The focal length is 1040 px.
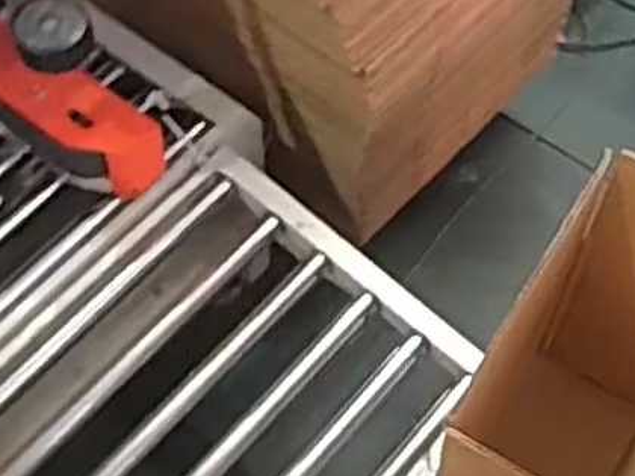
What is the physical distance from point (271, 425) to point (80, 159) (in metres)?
0.373

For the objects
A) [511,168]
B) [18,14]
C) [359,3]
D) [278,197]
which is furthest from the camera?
[511,168]

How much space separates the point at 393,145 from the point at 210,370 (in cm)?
46.3

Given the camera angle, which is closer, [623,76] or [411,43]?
[411,43]

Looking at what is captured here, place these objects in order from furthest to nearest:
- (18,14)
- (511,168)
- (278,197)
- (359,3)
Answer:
(511,168) → (278,197) → (359,3) → (18,14)

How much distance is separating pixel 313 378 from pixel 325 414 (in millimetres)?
44

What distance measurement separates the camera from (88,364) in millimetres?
1181

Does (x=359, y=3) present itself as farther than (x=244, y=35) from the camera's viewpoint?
No

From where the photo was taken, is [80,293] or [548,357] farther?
[80,293]

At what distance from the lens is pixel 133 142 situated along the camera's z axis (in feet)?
3.857

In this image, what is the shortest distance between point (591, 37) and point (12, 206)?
1170 millimetres

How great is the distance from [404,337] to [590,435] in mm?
232

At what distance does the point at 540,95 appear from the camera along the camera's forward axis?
1.874 meters

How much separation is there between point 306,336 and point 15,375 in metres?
0.320

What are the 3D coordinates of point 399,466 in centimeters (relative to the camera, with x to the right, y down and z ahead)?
(8.8, 24.4, 109.9)

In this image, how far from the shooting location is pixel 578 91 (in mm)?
1900

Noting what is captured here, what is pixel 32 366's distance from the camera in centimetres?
113.7

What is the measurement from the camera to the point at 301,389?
1.135 m

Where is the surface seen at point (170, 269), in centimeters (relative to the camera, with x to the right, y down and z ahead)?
(-18.4, 4.0, 129.9)

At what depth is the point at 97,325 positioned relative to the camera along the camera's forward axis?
1.185 m

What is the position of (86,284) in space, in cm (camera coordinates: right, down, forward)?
(-26.3, 5.4, 118.1)

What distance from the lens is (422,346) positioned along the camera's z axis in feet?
3.798

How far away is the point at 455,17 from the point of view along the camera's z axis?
129.1 cm
